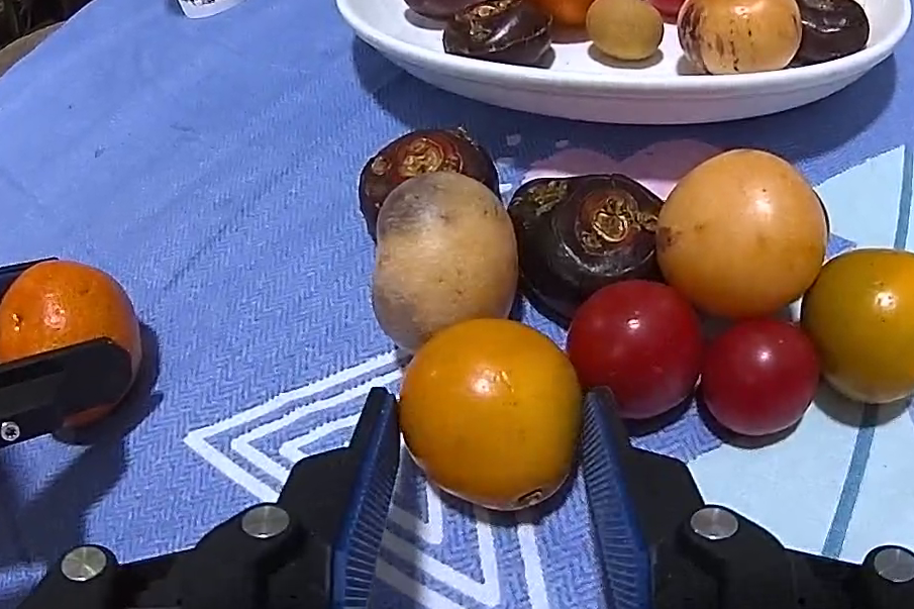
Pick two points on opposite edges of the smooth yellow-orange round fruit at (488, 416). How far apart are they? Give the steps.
Real size ≈ 3.7 cm
Endpoints: (479, 504), (498, 319)
Size in the image = √((498 − 479)² + (504 − 319)²) = 186 px
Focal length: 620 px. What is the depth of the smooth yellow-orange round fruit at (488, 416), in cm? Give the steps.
Distance from the camera = focal length × real size / size in the image = 620 × 3.7 / 186 = 12.3 cm
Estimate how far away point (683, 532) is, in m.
0.07
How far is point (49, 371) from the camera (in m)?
0.12
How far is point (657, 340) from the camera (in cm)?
12.3
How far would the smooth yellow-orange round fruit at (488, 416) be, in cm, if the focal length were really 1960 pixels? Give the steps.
Distance from the camera = focal length × real size / size in the image = 1960 × 3.7 / 186 = 39.0 cm
